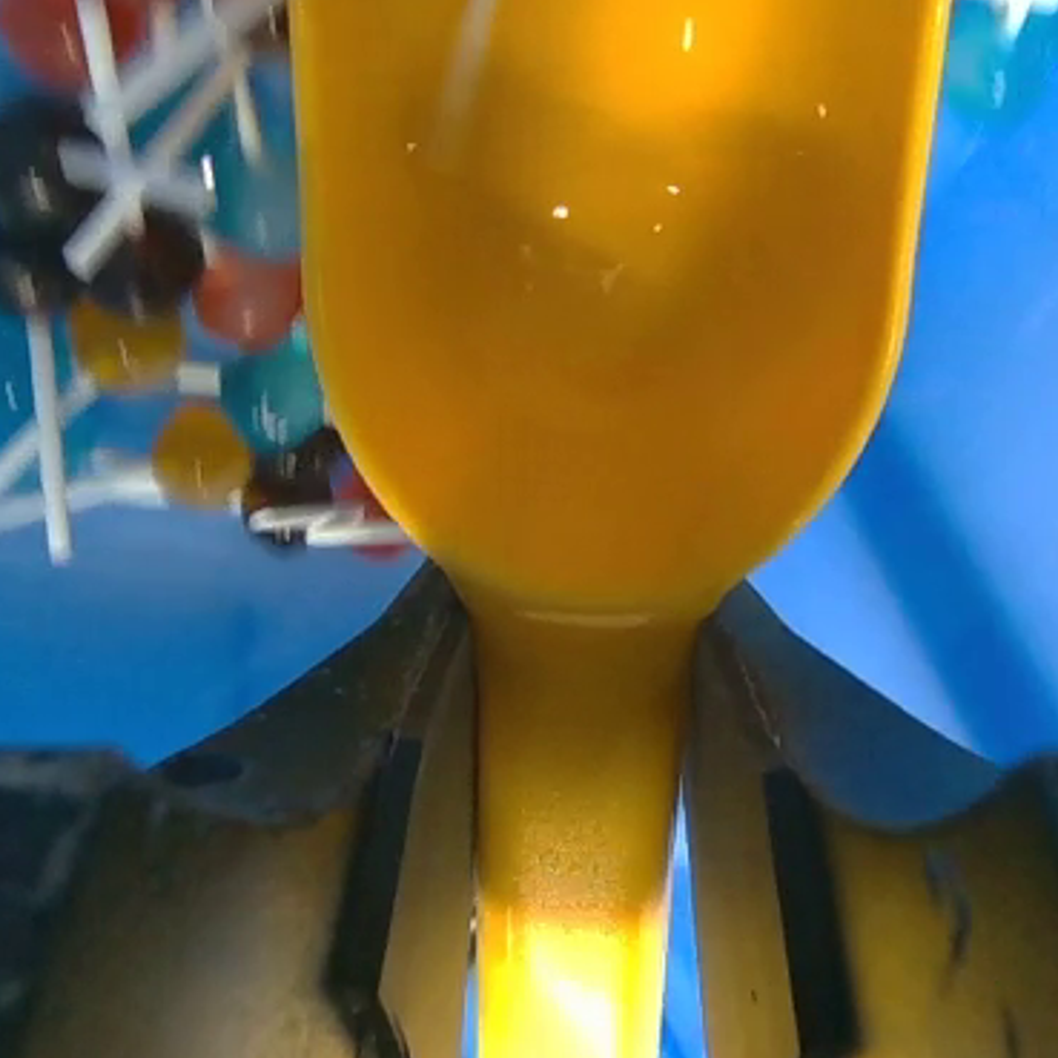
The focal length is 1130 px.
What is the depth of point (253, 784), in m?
0.072
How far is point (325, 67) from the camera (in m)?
0.105
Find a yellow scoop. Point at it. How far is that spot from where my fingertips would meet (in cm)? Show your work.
Where the fingertips would meet: pixel (580, 543), depth: about 14.9 cm
Yellow scoop: pixel (612, 225), depth: about 11.0 cm
Forward = object depth - fingertip depth = 11.0 - 14.9 = -3.9 cm
Right of the fingertips: about 0.4 cm
Down from the fingertips: about -3.6 cm
Total distance = sqrt(forward^2 + right^2 + down^2) = sqrt((-3.9)^2 + 0.4^2 + (-3.6)^2) = 5.3 cm
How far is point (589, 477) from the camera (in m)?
0.111
